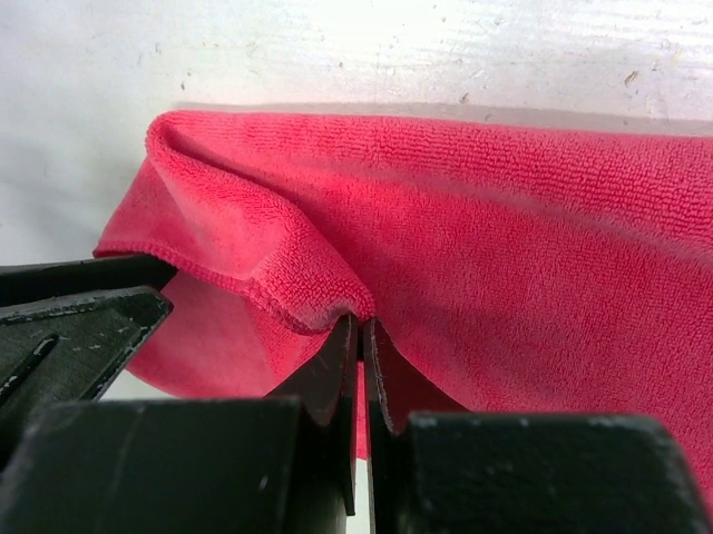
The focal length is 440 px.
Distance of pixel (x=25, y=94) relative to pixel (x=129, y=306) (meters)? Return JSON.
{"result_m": 0.164}
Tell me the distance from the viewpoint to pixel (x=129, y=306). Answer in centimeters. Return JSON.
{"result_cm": 15.0}
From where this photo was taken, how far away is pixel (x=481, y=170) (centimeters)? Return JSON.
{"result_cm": 12.2}
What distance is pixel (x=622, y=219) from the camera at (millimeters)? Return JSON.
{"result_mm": 112}
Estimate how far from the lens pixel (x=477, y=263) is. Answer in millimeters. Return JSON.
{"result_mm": 143}
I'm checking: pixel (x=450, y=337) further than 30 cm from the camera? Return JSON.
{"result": false}
